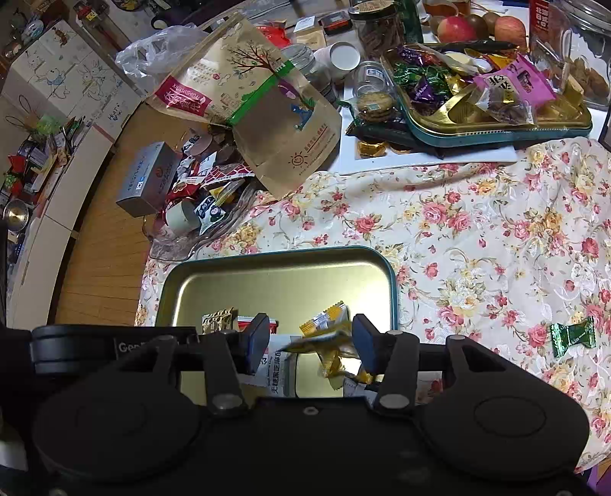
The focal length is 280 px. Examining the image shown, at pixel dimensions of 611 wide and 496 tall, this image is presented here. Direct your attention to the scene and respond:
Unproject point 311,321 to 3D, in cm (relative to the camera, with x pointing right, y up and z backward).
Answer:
(-0.2, -7.2, -28.6)

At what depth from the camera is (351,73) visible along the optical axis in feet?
1.236

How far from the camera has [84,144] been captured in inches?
53.09

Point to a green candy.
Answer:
[572,335]

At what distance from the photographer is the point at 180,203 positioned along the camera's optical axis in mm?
380

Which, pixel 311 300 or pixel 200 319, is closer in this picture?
pixel 311 300

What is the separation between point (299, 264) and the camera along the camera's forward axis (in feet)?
1.064

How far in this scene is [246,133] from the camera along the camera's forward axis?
0.317 meters

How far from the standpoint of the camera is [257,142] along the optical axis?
1.075 feet

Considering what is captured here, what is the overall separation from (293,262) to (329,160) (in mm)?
148

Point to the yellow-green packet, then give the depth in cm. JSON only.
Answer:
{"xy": [324, 345], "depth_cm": 26.6}

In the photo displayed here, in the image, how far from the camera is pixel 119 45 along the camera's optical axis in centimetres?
132.9

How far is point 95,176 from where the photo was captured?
57.16 inches

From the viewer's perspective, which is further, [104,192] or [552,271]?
[104,192]

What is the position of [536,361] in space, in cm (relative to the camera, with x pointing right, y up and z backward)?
(21.1, -10.5, -19.2)

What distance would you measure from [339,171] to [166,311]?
300 mm

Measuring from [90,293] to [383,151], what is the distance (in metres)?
1.422

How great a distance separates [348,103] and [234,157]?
192mm

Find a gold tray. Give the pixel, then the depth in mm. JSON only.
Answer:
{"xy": [273, 286], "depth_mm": 329}

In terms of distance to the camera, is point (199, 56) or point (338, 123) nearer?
point (199, 56)
